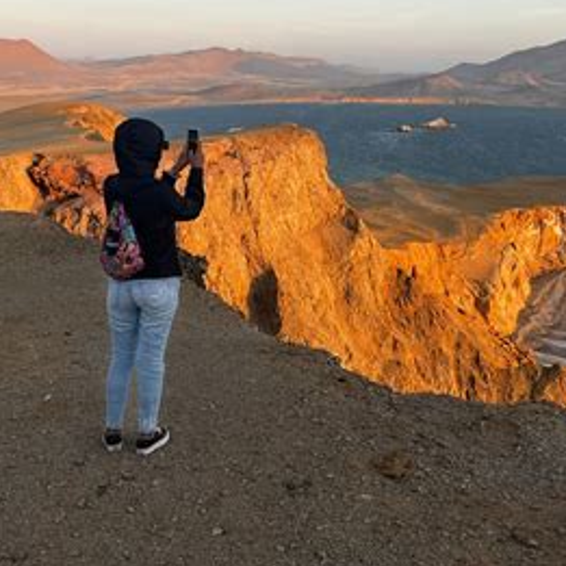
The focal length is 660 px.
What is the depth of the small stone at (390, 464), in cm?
583.2
